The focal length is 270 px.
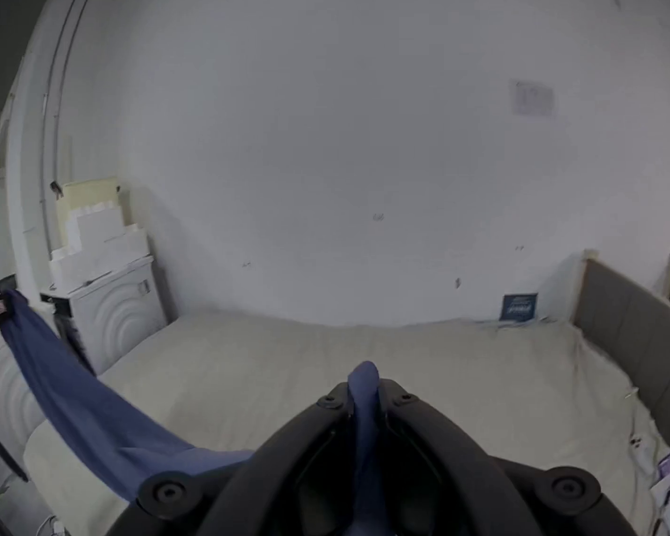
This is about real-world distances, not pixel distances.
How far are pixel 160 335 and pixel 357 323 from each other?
3.251ft

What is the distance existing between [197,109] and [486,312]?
5.655 feet

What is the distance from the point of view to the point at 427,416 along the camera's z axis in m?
0.072

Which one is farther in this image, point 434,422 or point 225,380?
point 225,380

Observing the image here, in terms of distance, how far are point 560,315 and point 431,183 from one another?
0.906 m

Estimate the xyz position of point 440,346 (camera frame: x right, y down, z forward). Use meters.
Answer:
(0.395, 0.302, 0.935)

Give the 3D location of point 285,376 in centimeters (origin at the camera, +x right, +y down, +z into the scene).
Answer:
(-17.4, 36.9, 86.4)

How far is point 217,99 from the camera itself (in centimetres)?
106.9

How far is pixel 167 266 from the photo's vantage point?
1.441 metres

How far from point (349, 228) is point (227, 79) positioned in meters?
0.953

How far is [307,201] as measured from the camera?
1.123 m

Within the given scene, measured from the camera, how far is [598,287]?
27.63 inches

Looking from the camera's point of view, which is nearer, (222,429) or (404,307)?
(222,429)

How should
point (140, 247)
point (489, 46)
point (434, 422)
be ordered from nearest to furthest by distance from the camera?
1. point (434, 422)
2. point (489, 46)
3. point (140, 247)

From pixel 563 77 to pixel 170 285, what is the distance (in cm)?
234.6

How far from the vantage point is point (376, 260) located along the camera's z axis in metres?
1.128

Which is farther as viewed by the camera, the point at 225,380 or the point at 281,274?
the point at 281,274

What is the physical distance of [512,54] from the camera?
0.708 meters

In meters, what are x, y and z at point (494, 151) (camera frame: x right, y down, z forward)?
(0.626, -0.472, 0.875)

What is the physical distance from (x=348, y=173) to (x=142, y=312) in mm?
1284

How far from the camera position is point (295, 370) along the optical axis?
0.900m

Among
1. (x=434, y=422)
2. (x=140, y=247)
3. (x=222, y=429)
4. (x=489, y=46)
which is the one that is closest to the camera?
(x=434, y=422)

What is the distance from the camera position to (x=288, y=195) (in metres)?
1.135
